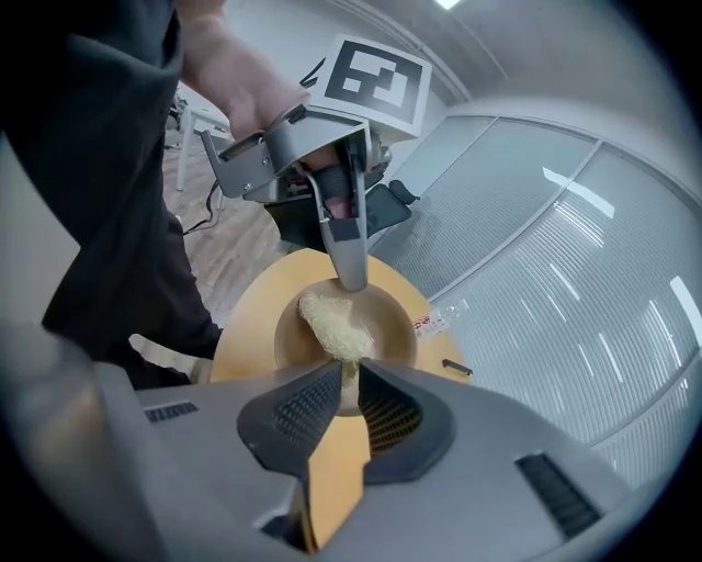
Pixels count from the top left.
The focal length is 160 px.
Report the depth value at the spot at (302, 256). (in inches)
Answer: Somewhere near 18.1 inches.
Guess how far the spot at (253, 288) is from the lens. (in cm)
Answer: 30.0 centimeters or so.
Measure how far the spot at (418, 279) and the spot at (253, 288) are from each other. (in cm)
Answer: approx 124.9 centimeters
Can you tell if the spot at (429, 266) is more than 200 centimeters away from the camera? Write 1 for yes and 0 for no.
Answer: 0
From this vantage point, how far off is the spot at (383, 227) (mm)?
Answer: 1456 millimeters from the camera.
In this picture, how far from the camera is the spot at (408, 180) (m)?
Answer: 2.049 meters or so.
